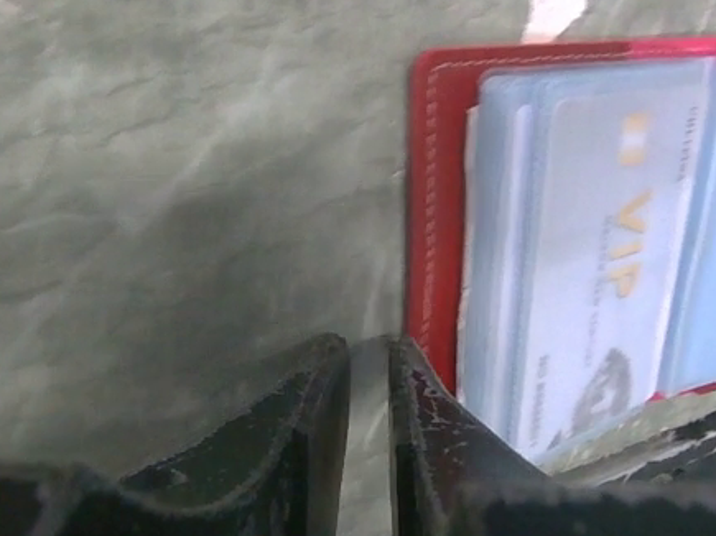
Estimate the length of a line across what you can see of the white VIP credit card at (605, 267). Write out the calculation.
Physical span ≈ 9.1 cm
Edges: (588, 435), (626, 65)
Span in pixels = √((626 - 588)² + (435 - 65)²) = 372 px
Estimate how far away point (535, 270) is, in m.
0.15
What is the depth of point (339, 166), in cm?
13.8
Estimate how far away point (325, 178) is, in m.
0.14
